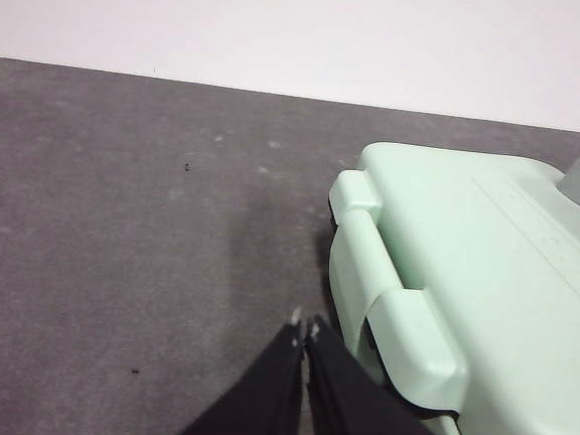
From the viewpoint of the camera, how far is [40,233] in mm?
329

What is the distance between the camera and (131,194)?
389mm

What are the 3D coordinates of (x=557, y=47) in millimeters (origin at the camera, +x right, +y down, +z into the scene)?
(416, -265, 705)

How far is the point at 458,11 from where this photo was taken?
66.5 centimetres

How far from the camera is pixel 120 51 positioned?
65.0 cm

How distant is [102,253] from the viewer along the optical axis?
0.320 metres

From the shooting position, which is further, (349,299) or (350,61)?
(350,61)

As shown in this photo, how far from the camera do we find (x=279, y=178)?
45.7 centimetres

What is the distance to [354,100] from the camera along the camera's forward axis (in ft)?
2.370

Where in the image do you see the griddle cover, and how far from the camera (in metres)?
(498, 282), 0.212 metres

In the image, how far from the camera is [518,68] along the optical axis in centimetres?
71.9

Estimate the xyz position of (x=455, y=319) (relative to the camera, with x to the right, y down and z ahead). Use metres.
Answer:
(0.070, 0.043, 0.190)

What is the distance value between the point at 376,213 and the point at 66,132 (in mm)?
347

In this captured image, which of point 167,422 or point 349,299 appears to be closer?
point 167,422

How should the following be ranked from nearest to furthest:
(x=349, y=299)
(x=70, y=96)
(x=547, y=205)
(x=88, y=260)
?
(x=349, y=299) < (x=547, y=205) < (x=88, y=260) < (x=70, y=96)

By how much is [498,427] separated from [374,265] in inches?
3.72

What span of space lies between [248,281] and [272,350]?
8.77 inches

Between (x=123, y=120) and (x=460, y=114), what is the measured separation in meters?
0.526
